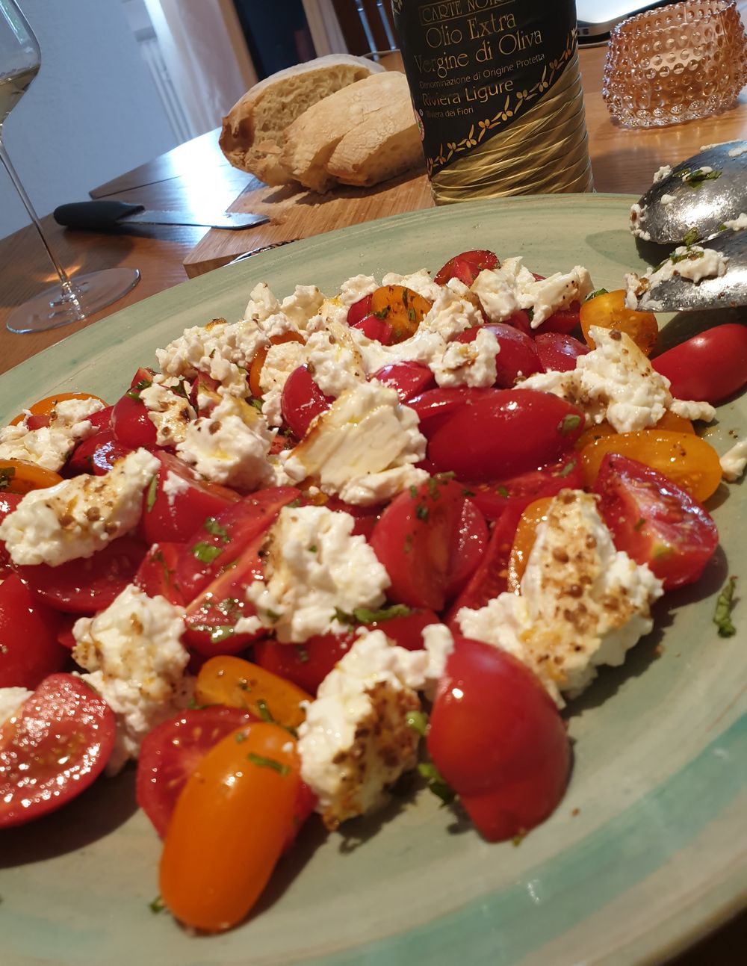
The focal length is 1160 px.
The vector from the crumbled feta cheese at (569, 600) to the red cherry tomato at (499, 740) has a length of 1.3 inches.
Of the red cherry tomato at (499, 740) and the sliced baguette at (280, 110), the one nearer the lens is the red cherry tomato.
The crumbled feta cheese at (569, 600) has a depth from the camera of 9.4 inches.
